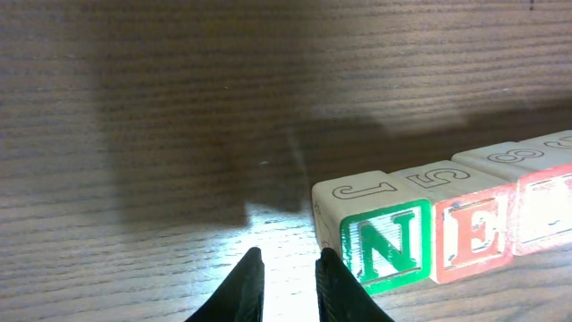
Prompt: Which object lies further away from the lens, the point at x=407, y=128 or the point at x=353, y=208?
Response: point at x=407, y=128

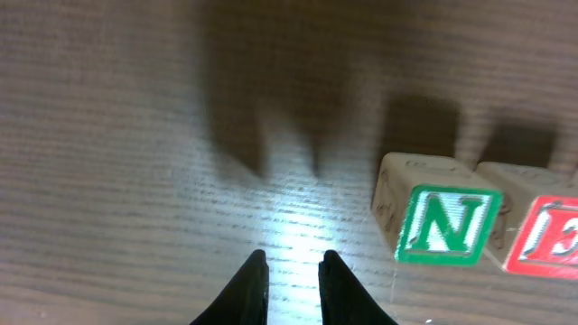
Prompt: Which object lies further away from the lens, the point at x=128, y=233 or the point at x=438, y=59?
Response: point at x=128, y=233

